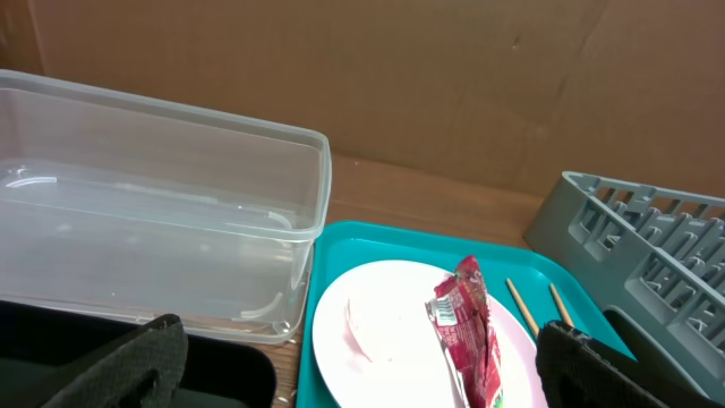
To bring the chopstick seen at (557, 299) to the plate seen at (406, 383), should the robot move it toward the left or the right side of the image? left
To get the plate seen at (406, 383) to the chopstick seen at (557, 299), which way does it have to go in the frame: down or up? up
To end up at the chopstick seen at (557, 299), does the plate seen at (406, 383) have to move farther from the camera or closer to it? farther
